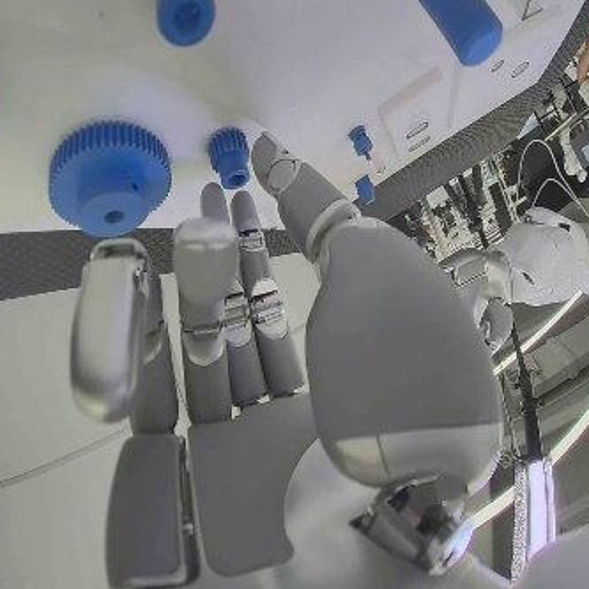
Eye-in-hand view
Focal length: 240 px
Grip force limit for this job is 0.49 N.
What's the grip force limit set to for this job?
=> 0.49 N
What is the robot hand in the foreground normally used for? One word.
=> Grasping
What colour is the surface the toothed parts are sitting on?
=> White
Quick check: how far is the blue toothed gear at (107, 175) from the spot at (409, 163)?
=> Around 341 millimetres.
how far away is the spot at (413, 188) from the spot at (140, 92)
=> My estimate is 490 millimetres.
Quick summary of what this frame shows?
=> A grey robotic hand reaches toward a white work surface holding blue gears and other blue parts, with another robot hand and lab equipment off to the right.
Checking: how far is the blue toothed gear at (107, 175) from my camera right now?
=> That's 78 millimetres.
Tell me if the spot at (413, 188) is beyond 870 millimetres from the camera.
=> Nope
